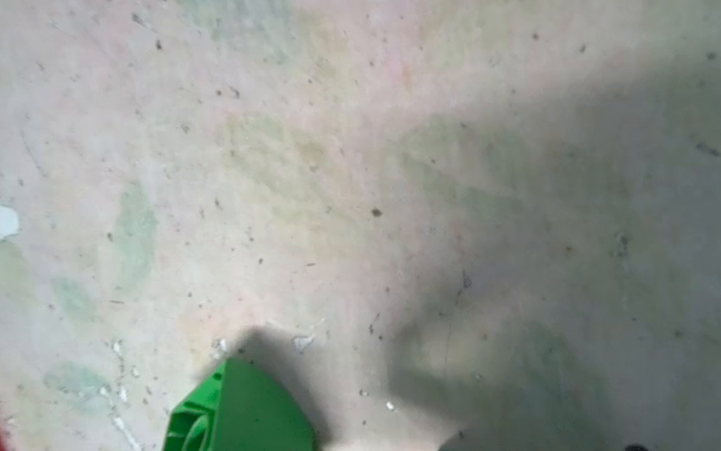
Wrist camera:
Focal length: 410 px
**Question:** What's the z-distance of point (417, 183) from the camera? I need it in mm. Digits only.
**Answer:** 104

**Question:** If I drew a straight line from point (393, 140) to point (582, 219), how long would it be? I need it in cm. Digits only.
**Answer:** 5.0

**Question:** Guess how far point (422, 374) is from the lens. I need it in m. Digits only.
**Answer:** 0.110

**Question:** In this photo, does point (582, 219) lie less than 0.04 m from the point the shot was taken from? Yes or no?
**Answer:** No

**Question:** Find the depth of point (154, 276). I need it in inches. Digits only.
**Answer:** 6.0

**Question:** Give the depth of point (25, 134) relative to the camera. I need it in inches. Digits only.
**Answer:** 6.8

